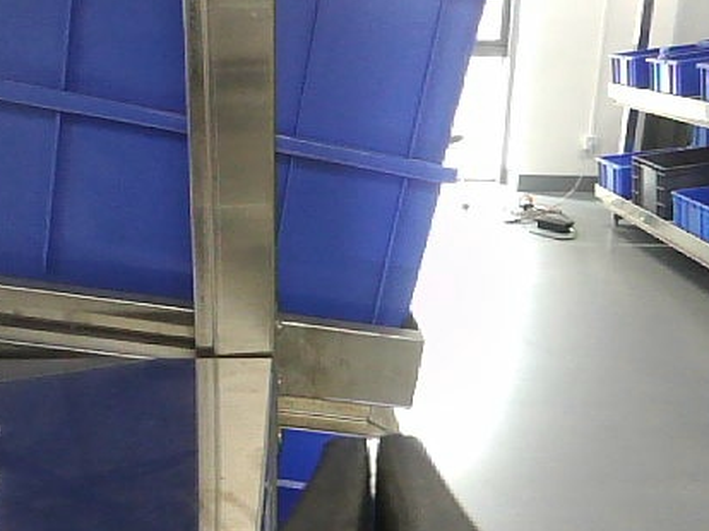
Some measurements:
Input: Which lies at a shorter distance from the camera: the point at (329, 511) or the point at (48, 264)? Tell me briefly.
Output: That would be the point at (329, 511).
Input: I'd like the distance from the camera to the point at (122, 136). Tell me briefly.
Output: The depth is 0.689 metres.
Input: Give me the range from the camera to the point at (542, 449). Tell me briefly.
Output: Around 2.680 metres.
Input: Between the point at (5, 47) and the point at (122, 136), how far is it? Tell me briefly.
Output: The distance is about 0.106 metres.
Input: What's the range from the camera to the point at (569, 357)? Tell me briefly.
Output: Roughly 3.393 metres.
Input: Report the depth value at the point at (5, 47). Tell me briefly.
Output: 0.666 metres, roughly.
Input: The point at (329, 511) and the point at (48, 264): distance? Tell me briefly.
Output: Looks like 0.666 metres.
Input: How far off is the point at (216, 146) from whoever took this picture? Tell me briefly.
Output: It's roughly 0.617 metres from the lens.
